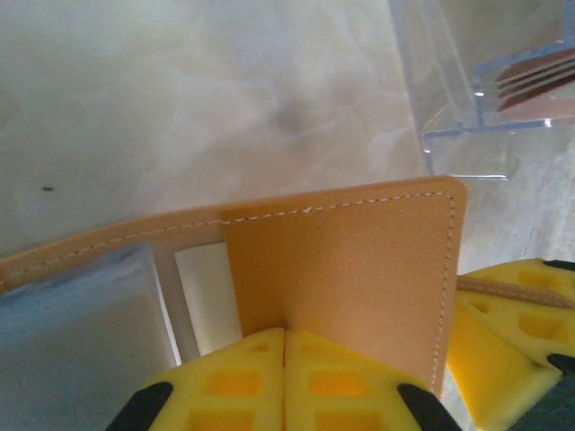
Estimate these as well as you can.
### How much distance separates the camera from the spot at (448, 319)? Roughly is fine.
4 inches

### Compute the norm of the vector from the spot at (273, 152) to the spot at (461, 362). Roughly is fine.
3 inches

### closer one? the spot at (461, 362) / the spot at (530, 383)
The spot at (530, 383)

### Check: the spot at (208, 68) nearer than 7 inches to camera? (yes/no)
Yes

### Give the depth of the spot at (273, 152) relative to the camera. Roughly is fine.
4 inches

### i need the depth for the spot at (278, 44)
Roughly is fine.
4 inches

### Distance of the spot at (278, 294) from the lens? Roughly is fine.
3 inches

